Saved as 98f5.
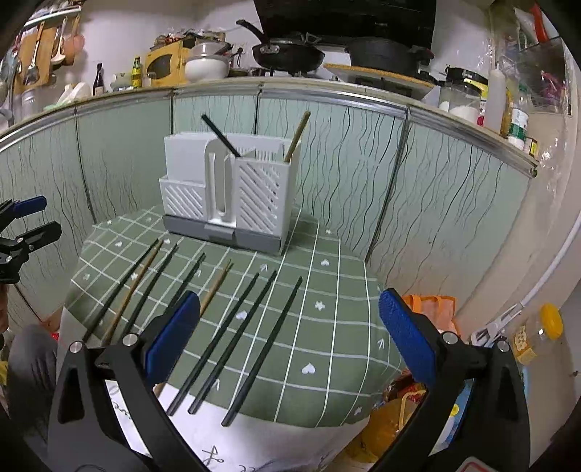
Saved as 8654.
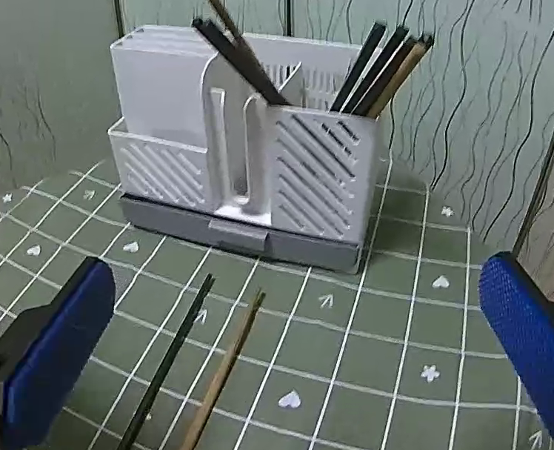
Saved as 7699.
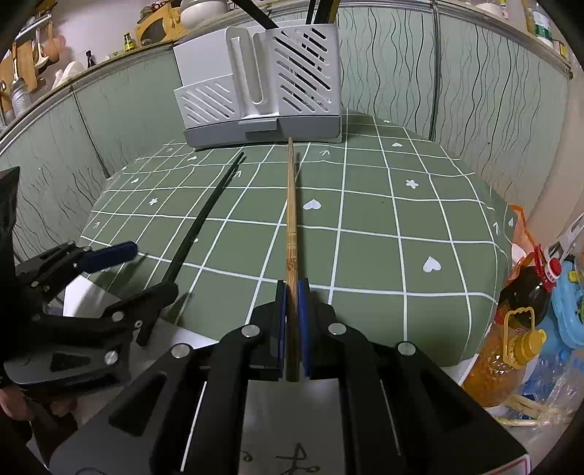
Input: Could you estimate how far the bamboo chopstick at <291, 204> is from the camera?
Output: 173 mm
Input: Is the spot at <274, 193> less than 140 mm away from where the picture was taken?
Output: No
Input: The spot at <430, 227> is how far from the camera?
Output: 160 mm
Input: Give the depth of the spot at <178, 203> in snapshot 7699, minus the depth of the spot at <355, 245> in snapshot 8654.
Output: -162 mm
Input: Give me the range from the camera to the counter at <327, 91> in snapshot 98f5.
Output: 520 mm
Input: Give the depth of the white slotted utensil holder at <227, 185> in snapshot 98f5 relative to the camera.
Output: 335 mm
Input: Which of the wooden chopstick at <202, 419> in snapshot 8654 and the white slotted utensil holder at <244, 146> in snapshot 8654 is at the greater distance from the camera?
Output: The white slotted utensil holder
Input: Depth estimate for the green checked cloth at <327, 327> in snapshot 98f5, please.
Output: 274 mm
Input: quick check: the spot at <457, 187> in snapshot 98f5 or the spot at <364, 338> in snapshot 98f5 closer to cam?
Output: The spot at <364, 338> in snapshot 98f5
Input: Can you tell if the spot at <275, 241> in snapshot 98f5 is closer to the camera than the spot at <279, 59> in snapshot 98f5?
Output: Yes
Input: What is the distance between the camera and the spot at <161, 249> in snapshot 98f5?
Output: 355 mm
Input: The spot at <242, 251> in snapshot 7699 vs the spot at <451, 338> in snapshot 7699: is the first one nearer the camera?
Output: No
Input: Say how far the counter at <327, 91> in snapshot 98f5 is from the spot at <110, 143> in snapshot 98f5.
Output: 767 mm
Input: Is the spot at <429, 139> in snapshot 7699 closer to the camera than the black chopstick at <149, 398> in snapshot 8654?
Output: No
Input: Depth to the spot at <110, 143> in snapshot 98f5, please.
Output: 576 mm
